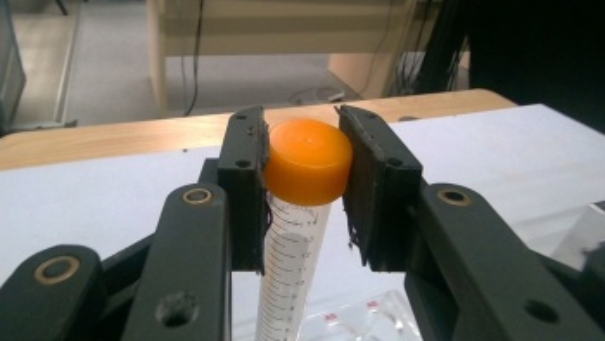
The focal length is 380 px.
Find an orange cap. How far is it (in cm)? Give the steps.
Location: (306, 170)
Edge pixels: (270, 157), (349, 168)
Apparent size = √((349 - 270)² + (168 - 157)²) = 80 px
Physical size ≈ 1.9 cm
Distance = focal length × physical size / apparent size = 380 × 1.9 / 80 = 9.0 cm
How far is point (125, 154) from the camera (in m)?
0.42
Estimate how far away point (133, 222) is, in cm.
31.5
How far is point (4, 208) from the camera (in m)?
0.31
